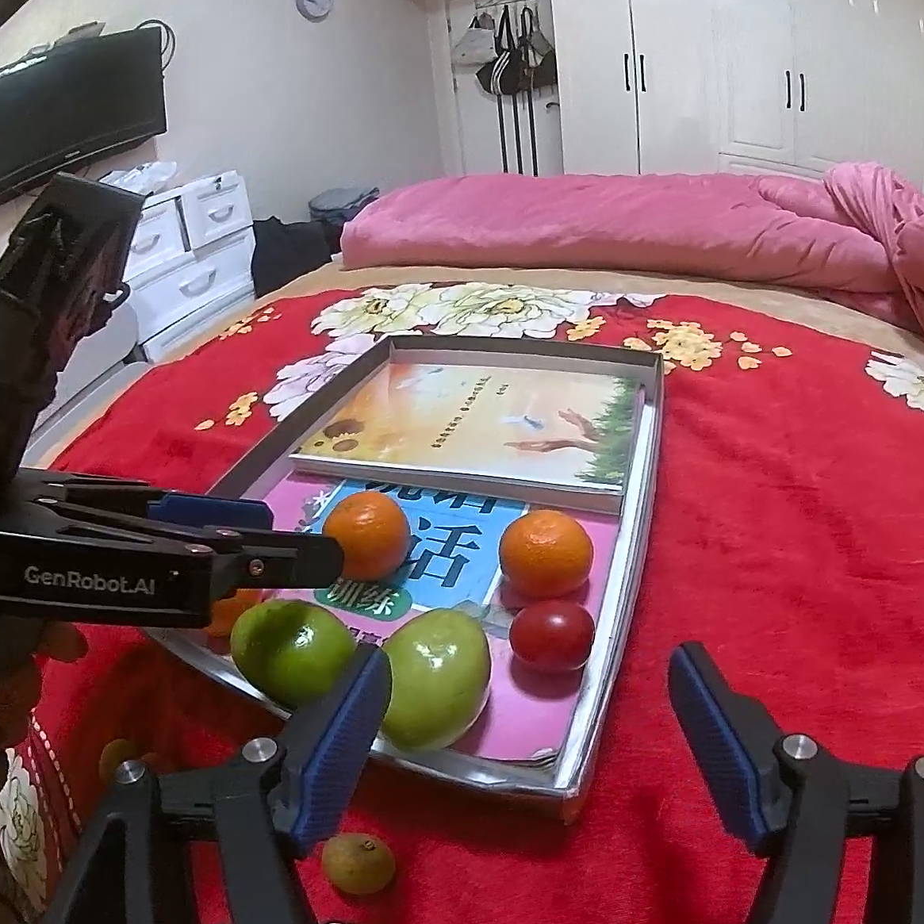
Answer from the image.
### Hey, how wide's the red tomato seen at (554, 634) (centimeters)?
3.0 centimeters

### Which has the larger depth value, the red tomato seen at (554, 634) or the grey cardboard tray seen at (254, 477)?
the grey cardboard tray

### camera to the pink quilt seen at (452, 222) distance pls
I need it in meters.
0.673 meters

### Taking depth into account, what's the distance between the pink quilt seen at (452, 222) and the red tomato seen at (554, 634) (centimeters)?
74.0 centimeters

